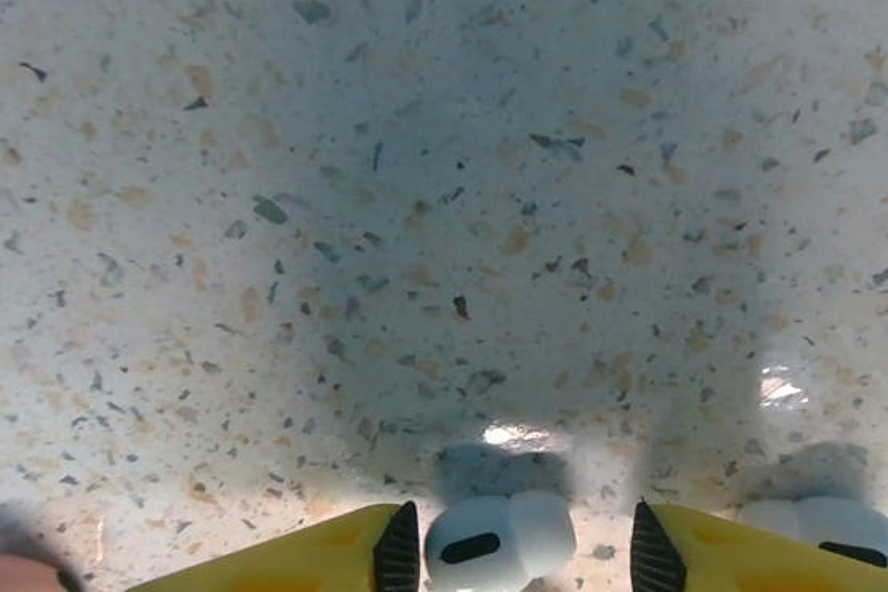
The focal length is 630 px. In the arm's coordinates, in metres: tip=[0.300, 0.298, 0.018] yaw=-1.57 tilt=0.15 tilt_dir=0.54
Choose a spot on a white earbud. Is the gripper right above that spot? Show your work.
White earbud: at (489, 544)
Going straight down, the gripper lands at: (524, 536)
Offset right in the image ≈ -0.004 m
Offset up in the image ≈ 0.002 m
Image right, in the arm's axes = (cos(yaw), sin(yaw)) = (cos(-1.57), sin(-1.57)) = (0.001, -1.000)
Image up, in the arm's axes = (-sin(yaw), cos(yaw)) = (1.000, 0.001)
Move = offset right × image right + offset up × image up = -0.004 × (0.001, -1.000) + 0.002 × (1.000, 0.001) = (0.002, 0.004) m
Goal = tip + move = (0.300, 0.298) + (0.002, 0.004) = (0.302, 0.302) m
Distance to move = √(0.002² + 0.004²) = 0.004 m
Lined up (within 0.02 m)? 0.004 < 0.02, so yes
